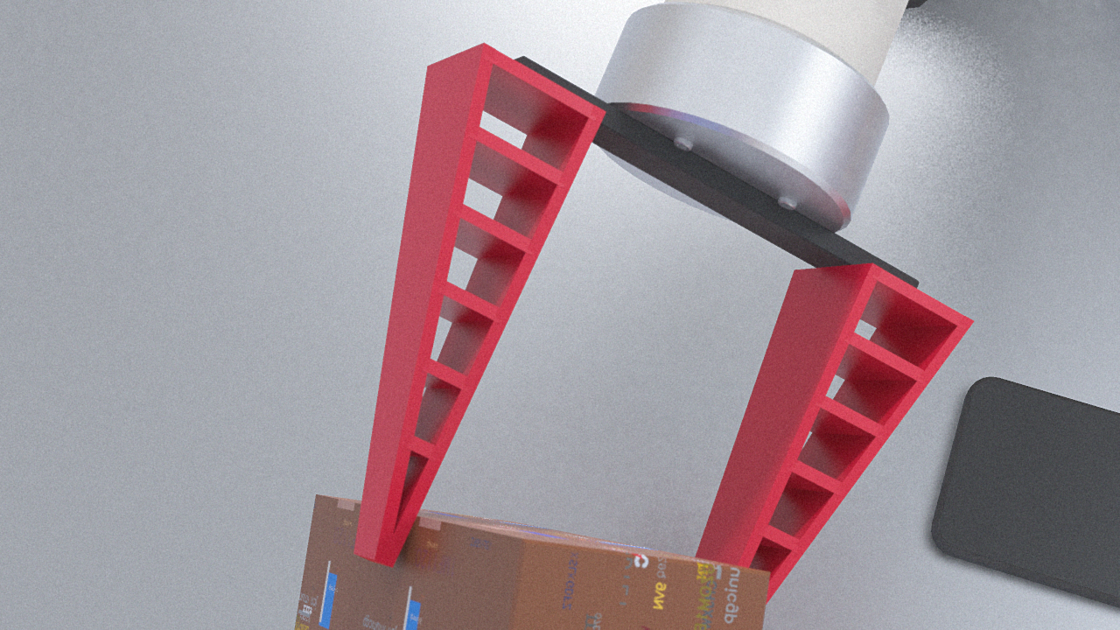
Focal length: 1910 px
i need the depth for point <972, 430>
Don't use digits.
Answer: Twenty-eight inches
Which one's nearer, point <541, 202> or point <85, 606>?
Answer: Point <541, 202>
camera to point <352, 537> distance pls
Don't use digits.
Answer: Twenty inches
How far into the scene is point <358, 486>, counting from the camera? Don't use digits.
Answer: Twenty-nine inches
I want to know how far point <877, 296> is from the camera. Don't use digits.
Answer: Twenty inches
From point <85, 606>, how far is point <541, 202>? Don't use digits.
Answer: Thirteen inches
Need depth of point <731, 486> from the camera. Don't use digits.
Answer: Twenty inches
